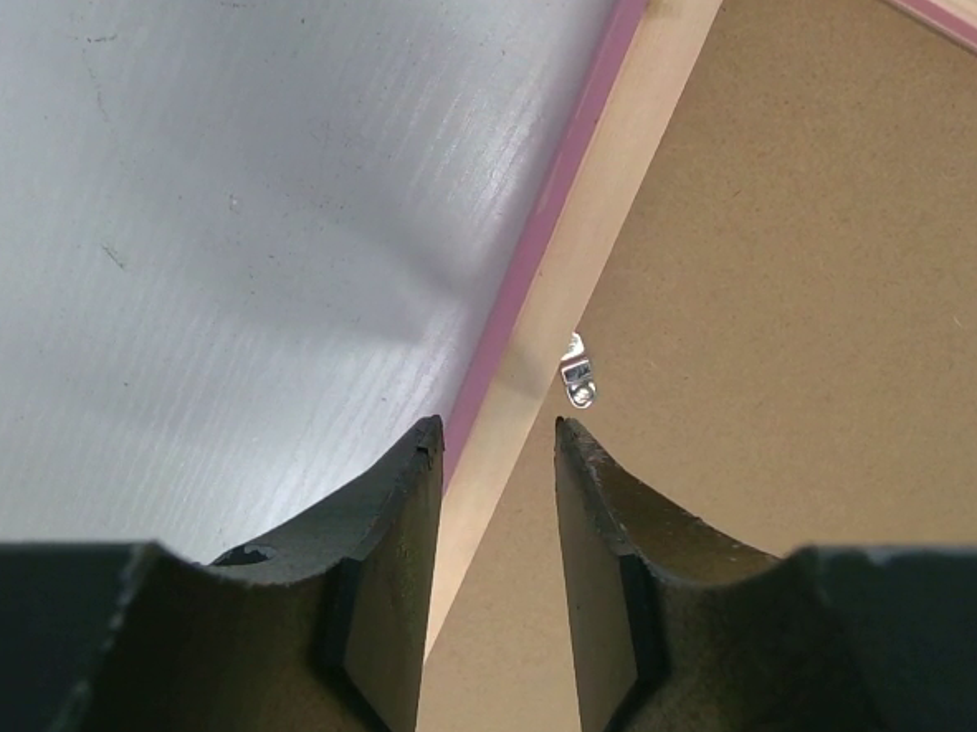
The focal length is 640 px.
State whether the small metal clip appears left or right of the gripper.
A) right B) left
A)
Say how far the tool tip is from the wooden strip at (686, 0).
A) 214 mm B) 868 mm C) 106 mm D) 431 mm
C)
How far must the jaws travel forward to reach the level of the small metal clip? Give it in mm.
28 mm
